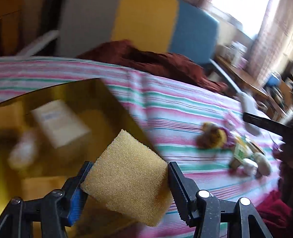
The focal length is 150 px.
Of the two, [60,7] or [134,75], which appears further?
[60,7]

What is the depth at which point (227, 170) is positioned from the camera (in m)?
0.31

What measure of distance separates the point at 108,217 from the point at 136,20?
990 mm

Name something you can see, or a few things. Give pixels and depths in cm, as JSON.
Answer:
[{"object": "yellow plush toy", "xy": [213, 135], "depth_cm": 32.5}, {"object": "yellow sponge", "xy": [128, 178], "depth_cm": 9.2}, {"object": "white carton", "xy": [60, 125], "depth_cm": 19.7}]

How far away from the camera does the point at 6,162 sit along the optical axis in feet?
0.54

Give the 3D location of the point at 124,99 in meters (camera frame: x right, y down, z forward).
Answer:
(-0.053, -0.048, 0.363)

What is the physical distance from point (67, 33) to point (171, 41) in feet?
2.30

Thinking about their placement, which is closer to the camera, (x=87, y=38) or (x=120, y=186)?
(x=120, y=186)

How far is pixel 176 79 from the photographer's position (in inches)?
23.71

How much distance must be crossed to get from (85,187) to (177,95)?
0.42m

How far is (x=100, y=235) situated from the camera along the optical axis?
14.8 cm

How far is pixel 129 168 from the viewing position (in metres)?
0.10

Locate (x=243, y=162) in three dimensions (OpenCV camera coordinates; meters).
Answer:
(0.243, 0.104, 0.301)

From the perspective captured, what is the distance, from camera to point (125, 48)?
0.58m

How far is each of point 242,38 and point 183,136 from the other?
63.03 inches

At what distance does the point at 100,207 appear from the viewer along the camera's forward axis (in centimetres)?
18.1

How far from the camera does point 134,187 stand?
0.09 meters

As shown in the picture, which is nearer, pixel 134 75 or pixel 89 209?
pixel 89 209
